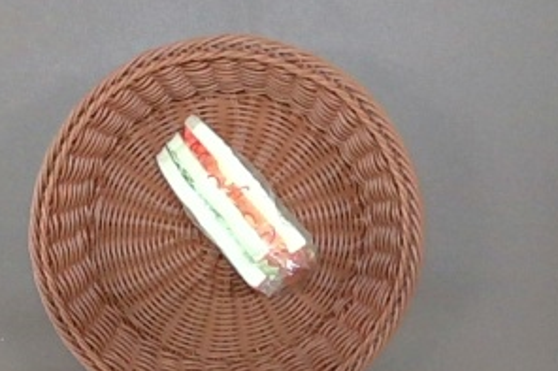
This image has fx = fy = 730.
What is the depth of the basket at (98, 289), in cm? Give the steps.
Physical size ≈ 29.1 cm
Opposite edges: (64, 122), (389, 339)
Size in the image = √((389 - 64)² + (339 - 122)²) = 391 px
Distance = focal length · physical size / size in the image = 730 · 29.1 / 391 = 54.3 cm
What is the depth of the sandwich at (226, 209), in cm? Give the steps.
Physical size ≈ 5.2 cm
Opposite edges: (202, 231), (260, 180)
Size in the image = √((260 - 202)² + (231 - 180)²) = 77 px
Distance = focal length · physical size / size in the image = 730 · 5.2 / 77 = 49.3 cm
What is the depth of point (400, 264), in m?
0.542
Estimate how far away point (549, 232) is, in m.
0.591
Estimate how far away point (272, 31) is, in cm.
56.9
